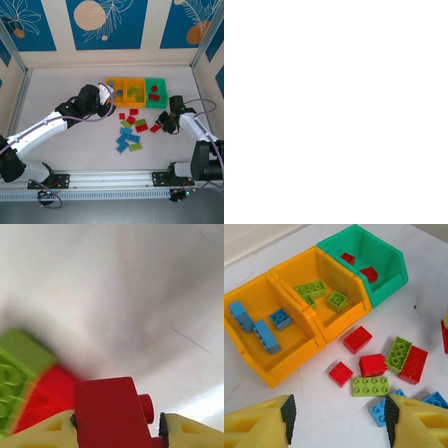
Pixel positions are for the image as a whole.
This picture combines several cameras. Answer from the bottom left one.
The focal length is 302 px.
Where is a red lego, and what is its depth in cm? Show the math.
Location: (110, 433)
Edges: (79, 446), (162, 439)
Apparent size = √((162 - 79)² + (446 - 439)²) = 83 px
Physical size ≈ 2.1 cm
Depth = focal length × physical size / apparent size = 302 × 2.1 / 83 = 7.6 cm
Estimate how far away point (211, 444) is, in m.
0.071
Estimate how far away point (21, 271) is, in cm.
15.8
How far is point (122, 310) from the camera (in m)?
0.144
